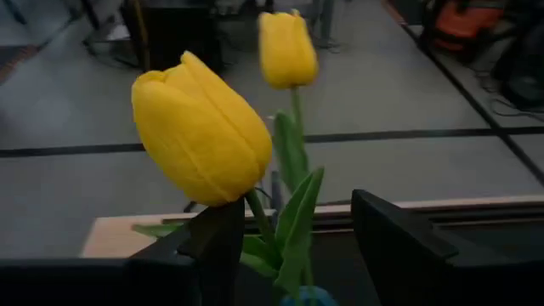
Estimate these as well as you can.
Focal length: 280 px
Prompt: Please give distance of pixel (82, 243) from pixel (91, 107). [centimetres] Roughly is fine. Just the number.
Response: 114

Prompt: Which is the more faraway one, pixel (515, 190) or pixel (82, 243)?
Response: pixel (515, 190)

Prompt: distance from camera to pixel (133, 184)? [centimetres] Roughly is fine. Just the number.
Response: 152

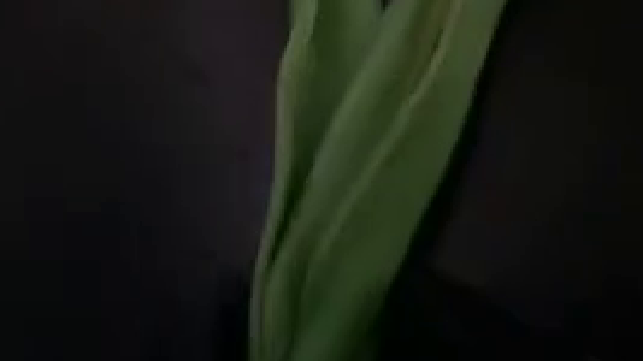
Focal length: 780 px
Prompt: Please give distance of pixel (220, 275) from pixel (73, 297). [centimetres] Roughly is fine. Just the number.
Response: 2

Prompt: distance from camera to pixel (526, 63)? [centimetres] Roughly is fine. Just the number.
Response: 11

